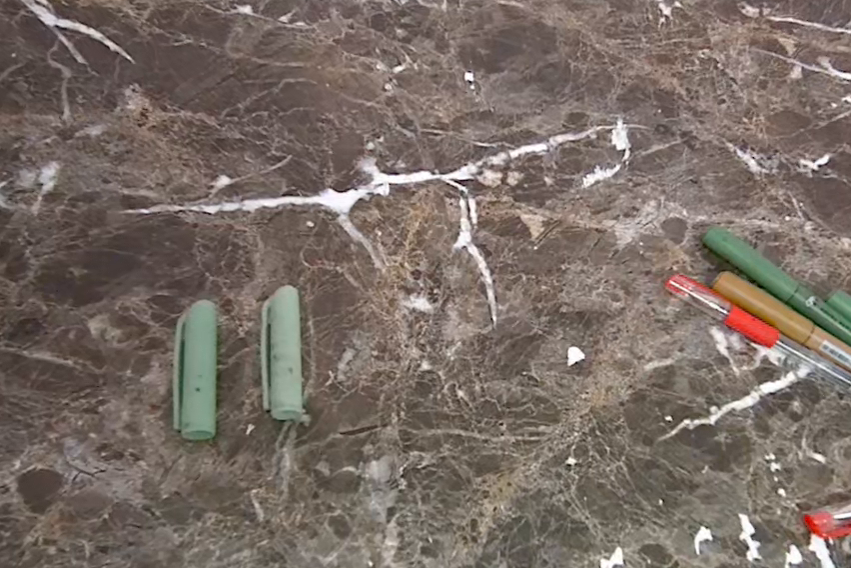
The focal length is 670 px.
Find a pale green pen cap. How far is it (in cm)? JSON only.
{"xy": [198, 330], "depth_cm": 29.6}
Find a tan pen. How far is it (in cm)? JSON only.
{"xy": [730, 284], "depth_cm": 36.7}
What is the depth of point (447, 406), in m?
0.317
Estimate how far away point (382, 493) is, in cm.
29.6
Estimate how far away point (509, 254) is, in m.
0.359
